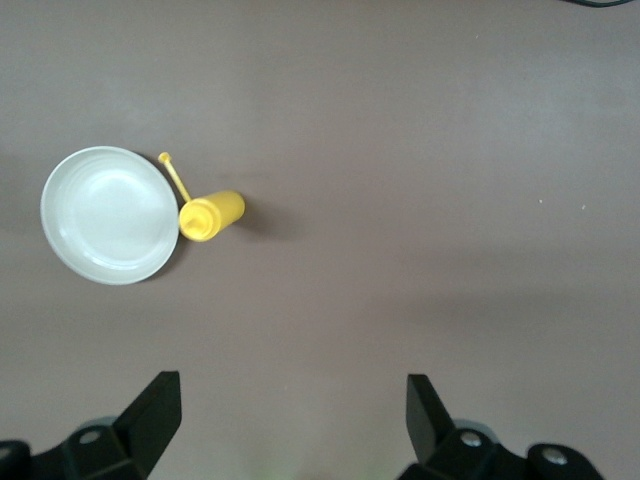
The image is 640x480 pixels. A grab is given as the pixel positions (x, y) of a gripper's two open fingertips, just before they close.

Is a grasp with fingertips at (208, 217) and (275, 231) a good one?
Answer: No

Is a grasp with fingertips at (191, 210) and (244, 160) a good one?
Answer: No

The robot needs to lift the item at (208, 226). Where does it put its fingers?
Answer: [[192, 190], [219, 243]]

